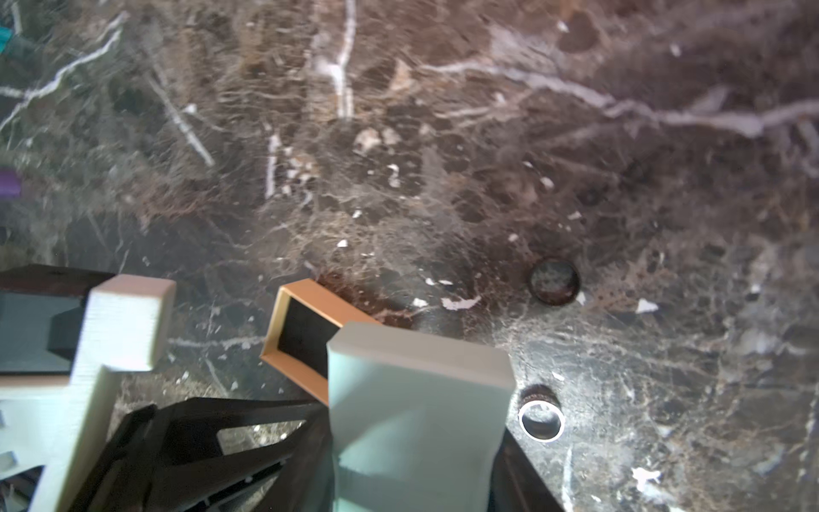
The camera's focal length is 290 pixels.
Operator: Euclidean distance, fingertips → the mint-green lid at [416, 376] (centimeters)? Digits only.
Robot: 2.9
